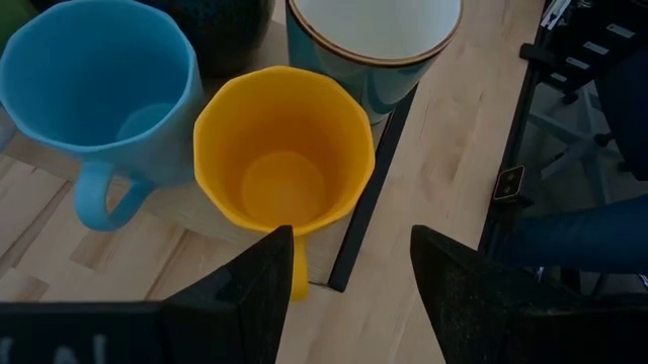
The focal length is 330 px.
- So how far away from us is the yellow mug at (x=285, y=160) in this picture? Reply in plain English.
- From where the picture was taken, the yellow mug at (x=285, y=160) is about 23.9 cm away.
- In the wrist camera image, does the gripper need to move up or down to point straight at the blue mug at (x=370, y=41)? Reply in plain English.
- For pointing at the blue mug at (x=370, y=41), the required shift in the wrist image is up.
- What forward advance puts the fingertips level with the blue mug at (x=370, y=41)? Reply in plain English.
- The gripper's remaining advance to be level with the blue mug at (x=370, y=41) is 7.6 cm.
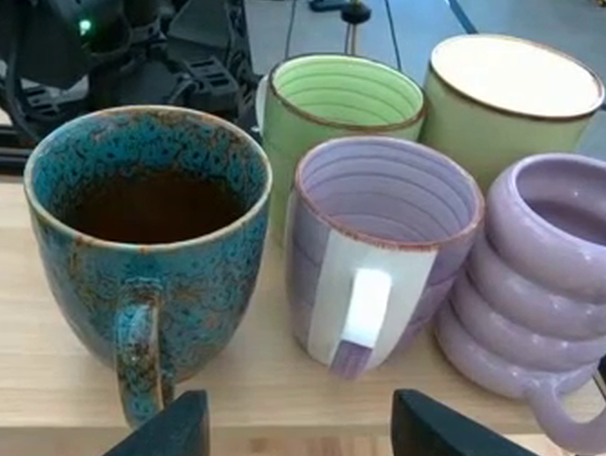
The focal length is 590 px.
- So how far away from us is the handle at (x=144, y=382) in this picture? Reply in plain English.
- From where the picture was taken, the handle at (x=144, y=382) is about 19.8 cm away.
- In the wrist camera image, does the gripper need to move up or down to point straight at the dark mug at (x=149, y=173)? Reply in plain English.
- For pointing at the dark mug at (x=149, y=173), the required shift in the wrist image is up.
- What forward advance puts the fingertips level with the dark mug at (x=149, y=173)? Reply in plain English.
- The gripper's remaining advance to be level with the dark mug at (x=149, y=173) is 18.6 cm.
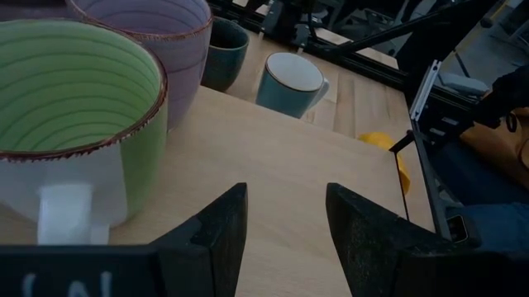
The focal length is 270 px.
- So how far away from us is the green mug at (x=83, y=81) in this picture? Reply in plain English.
- From where the picture was taken, the green mug at (x=83, y=81) is about 14.8 cm away.
- In the wrist camera image, does the gripper need to move up or down to point straight at the green mug at (x=83, y=81)? Reply in plain English.
- For pointing at the green mug at (x=83, y=81), the required shift in the wrist image is up.
- What forward advance puts the fingertips level with the light blue mug at (x=294, y=83)? Reply in plain English.
- The gripper's remaining advance to be level with the light blue mug at (x=294, y=83) is 30.8 cm.
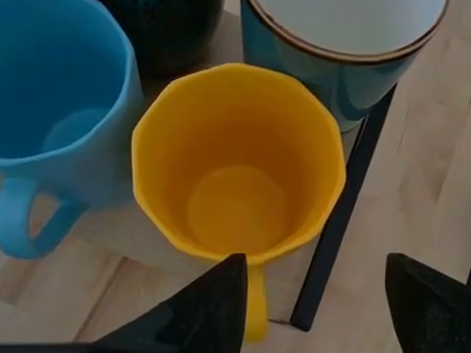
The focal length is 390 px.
- So how far away from us is the yellow mug at (x=239, y=158) in this picture? Reply in plain English.
- From where the picture was taken, the yellow mug at (x=239, y=158) is about 23.2 cm away.
- In the wrist camera image, does the gripper need to move up or down to point straight at the blue mug at (x=340, y=36)? Reply in plain English.
- For pointing at the blue mug at (x=340, y=36), the required shift in the wrist image is up.
- What forward advance puts the fingertips level with the handle at (x=11, y=218)? Reply in plain English.
- The gripper's remaining advance to be level with the handle at (x=11, y=218) is 4.5 cm.
